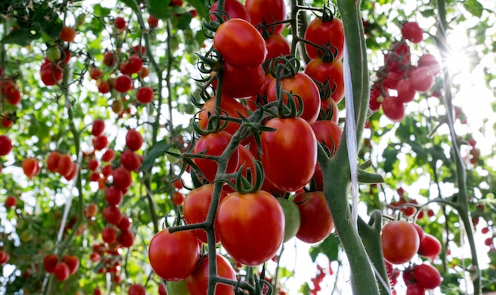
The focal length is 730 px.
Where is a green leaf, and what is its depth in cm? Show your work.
Pixel: (154, 154)
Edge pixels: (141, 170), (166, 140)
Size in pixels = √((166 - 141)² + (170 - 140)²) = 39 px
Physical size ≈ 4.9 cm
Depth = focal length · physical size / size in pixels = 730 · 4.9 / 39 = 91.7 cm
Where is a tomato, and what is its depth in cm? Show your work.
Pixel: (250, 226)
Edge pixels: (245, 193), (257, 264)
Size in pixels = √((257 - 245)² + (264 - 193)²) = 72 px
Physical size ≈ 4.0 cm
Depth = focal length · physical size / size in pixels = 730 · 4.0 / 72 = 40.6 cm
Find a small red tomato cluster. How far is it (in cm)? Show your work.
Pixel: (402, 75)
Edge pixels: (385, 115), (421, 29)
Size in pixels = √((421 - 385)² + (115 - 29)²) = 93 px
Physical size ≈ 12.9 cm
Depth = focal length · physical size / size in pixels = 730 · 12.9 / 93 = 101.3 cm
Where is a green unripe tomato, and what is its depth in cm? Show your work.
Pixel: (290, 218)
Edge pixels: (287, 199), (291, 238)
Size in pixels = √((291 - 287)² + (238 - 199)²) = 39 px
Physical size ≈ 2.4 cm
Depth = focal length · physical size / size in pixels = 730 · 2.4 / 39 = 44.9 cm
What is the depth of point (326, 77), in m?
0.506
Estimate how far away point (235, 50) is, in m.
0.443
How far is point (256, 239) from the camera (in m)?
0.403
